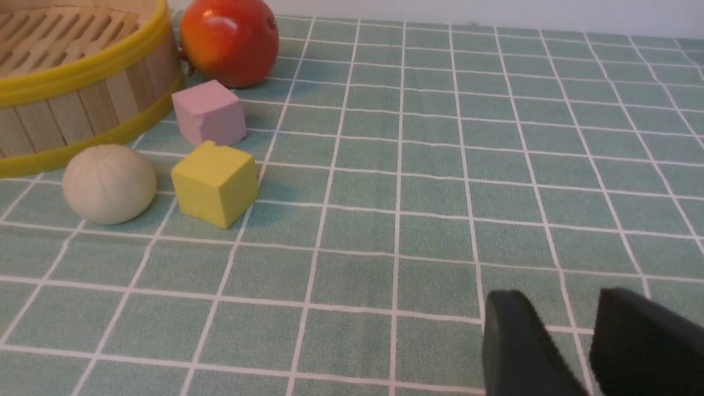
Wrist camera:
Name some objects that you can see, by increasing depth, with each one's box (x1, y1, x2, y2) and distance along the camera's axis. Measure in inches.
1. yellow cube: [171, 141, 258, 229]; 11.2 in
2. white ball: [63, 144, 157, 225]; 11.3 in
3. round wooden basket: [0, 0, 184, 178]; 12.4 in
4. pink cube: [172, 80, 246, 147]; 13.4 in
5. red apple: [180, 0, 279, 89]; 14.9 in

